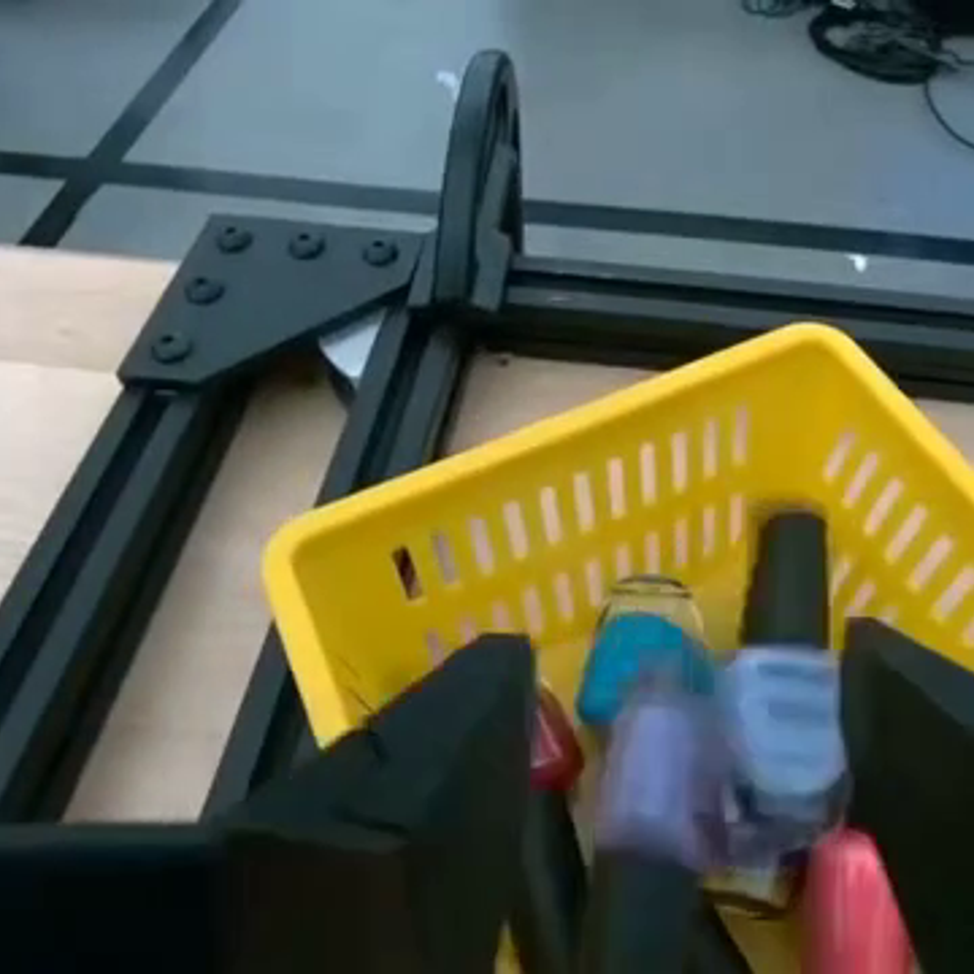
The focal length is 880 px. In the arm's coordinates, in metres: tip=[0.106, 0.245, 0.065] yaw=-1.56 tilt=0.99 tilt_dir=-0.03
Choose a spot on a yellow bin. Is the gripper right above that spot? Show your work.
Yellow bin: at (542, 520)
Spot straight below the gripper: (646, 772)
Offset right in the image: about -0.019 m
Offset up in the image: about 0.043 m
Image right, in the arm's axes = (cos(yaw), sin(yaw)) = (cos(-1.56), sin(-1.56)) = (0.011, -1.000)
Image up, in the arm's axes = (-sin(yaw), cos(yaw)) = (1.000, 0.011)
Move = offset right * image right + offset up * image up = -0.019 * (0.011, -1.000) + 0.043 * (1.000, 0.011) = (0.043, 0.019) m
Target = tip + move = (0.106, 0.245) + (0.043, 0.019) = (0.149, 0.264) m
Length of the move = sqrt(0.043^2 + 0.019^2) = 0.047 m
Lined up (within 0.02 m)? 0.047 >= 0.02, so no
